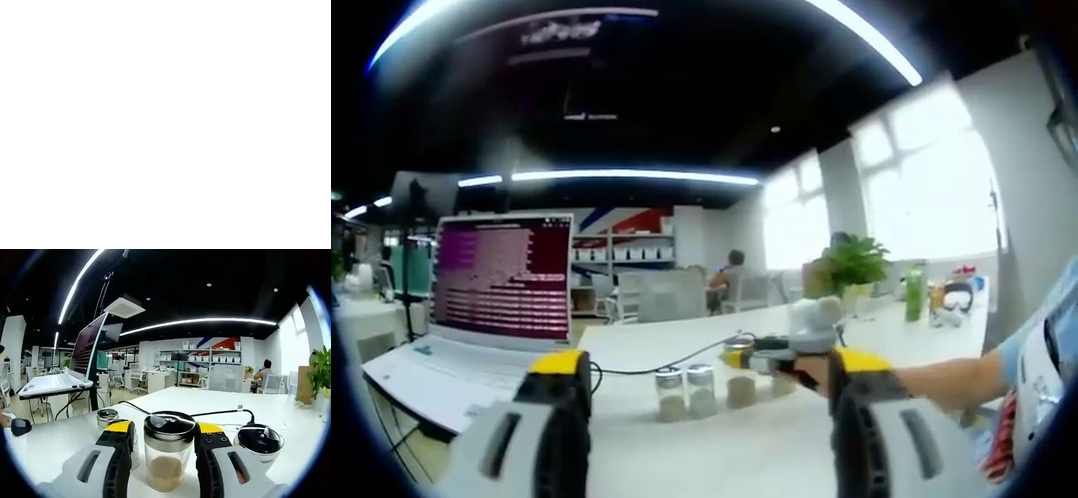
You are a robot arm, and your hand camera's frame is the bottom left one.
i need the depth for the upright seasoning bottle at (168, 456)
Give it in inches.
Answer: 3.2 in
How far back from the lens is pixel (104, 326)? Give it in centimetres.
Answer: 146.9 cm
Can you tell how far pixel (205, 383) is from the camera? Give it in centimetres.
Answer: 247.9 cm
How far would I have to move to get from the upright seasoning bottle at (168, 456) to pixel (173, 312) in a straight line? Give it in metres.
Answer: 3.731 m
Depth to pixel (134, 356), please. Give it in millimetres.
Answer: 5304 mm
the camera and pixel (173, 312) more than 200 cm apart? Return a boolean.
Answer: true
